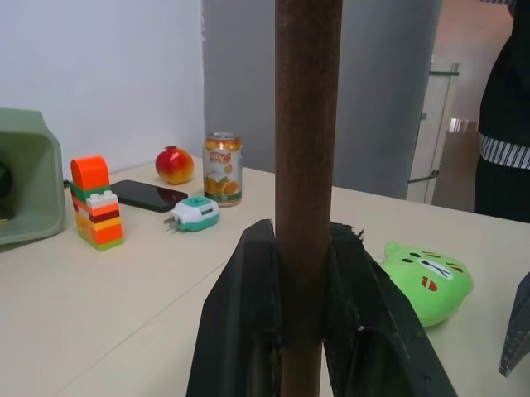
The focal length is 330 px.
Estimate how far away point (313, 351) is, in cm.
8.0
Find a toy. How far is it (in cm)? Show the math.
Location: (435, 281)
Edges: (410, 247), (454, 311)
Size in the image = sqrt((454 - 410)**2 + (311 - 247)**2) = 78 px
True size ~ 6.7 cm
Depth = focal length * true size / size in the image = 330 * 6.7 / 78 = 28.3 cm
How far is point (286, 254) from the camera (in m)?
0.073
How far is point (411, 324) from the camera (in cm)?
6.1
